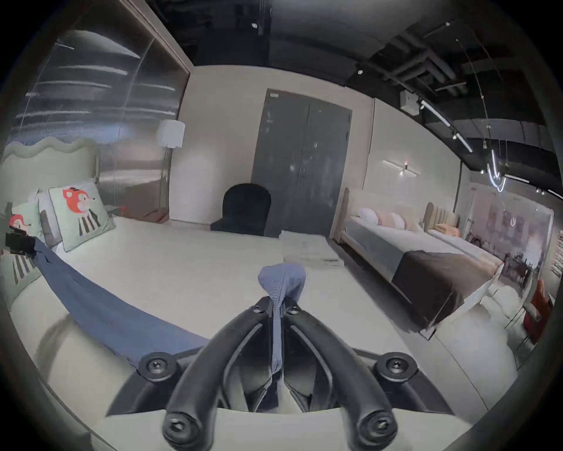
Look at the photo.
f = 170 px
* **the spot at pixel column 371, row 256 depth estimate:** 176.7cm
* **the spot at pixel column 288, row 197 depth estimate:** 255.7cm
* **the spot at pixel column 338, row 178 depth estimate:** 255.0cm
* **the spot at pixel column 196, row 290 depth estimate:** 47.9cm
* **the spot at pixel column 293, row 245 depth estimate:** 90.4cm
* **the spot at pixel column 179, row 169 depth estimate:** 214.0cm
